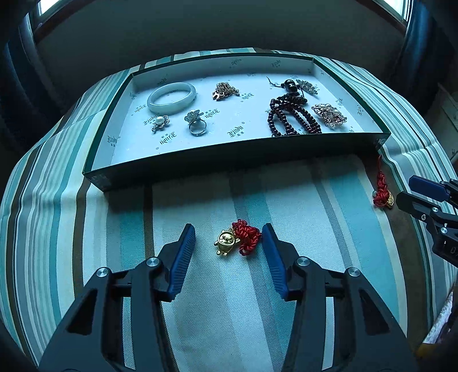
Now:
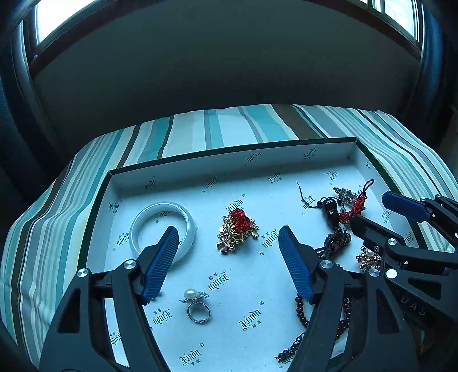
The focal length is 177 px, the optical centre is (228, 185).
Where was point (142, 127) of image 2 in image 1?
[147, 64]
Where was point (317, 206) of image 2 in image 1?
[281, 86]
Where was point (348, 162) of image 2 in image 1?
[309, 74]
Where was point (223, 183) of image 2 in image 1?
[215, 76]
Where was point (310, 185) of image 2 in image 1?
[277, 78]
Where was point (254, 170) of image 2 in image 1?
[236, 70]
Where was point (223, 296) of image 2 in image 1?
[215, 120]
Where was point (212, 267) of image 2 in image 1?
[208, 108]
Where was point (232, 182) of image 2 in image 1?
[221, 75]
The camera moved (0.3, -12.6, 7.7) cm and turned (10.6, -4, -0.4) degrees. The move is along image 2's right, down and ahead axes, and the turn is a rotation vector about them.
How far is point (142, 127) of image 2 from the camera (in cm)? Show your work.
Same point in image 1: (147, 64)
Lens distortion: too large to triangulate
Estimated depth ≈ 34.4 cm
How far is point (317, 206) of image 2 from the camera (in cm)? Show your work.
Same point in image 1: (281, 86)
Lens distortion: too large to triangulate
Estimated depth ≈ 16.7 cm
